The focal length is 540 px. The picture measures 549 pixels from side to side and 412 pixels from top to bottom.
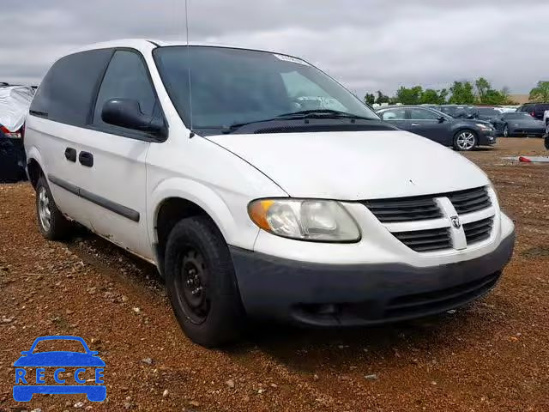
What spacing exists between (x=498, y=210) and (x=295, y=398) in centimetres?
163

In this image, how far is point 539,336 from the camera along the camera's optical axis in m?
3.25

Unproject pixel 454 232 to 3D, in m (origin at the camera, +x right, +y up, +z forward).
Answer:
(0.90, -0.13, 2.71)

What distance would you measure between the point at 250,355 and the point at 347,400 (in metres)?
0.64

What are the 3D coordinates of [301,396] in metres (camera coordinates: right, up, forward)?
(0.13, -0.92, 2.59)

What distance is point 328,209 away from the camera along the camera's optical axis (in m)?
2.56

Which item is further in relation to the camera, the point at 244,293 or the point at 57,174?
the point at 57,174

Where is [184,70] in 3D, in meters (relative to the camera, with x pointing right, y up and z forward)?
(-0.59, 0.87, 3.49)

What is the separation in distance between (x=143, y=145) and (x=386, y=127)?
5.28 ft

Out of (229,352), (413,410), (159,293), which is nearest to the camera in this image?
(413,410)

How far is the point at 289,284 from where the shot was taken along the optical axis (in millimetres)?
2492

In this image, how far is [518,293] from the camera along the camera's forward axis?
3.92m

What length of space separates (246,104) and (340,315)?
1508mm

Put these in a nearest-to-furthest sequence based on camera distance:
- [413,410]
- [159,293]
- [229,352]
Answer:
[413,410] → [229,352] → [159,293]

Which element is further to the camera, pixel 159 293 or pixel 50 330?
pixel 159 293

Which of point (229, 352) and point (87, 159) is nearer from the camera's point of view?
point (229, 352)

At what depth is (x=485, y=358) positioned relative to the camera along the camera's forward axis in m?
2.97

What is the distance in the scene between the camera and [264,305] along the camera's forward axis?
2.60 metres

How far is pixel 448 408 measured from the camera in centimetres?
251

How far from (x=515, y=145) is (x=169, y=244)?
19.4 m

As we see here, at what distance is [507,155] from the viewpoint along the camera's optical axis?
48.4ft

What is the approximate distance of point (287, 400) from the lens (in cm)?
257

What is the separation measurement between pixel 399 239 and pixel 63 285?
105 inches
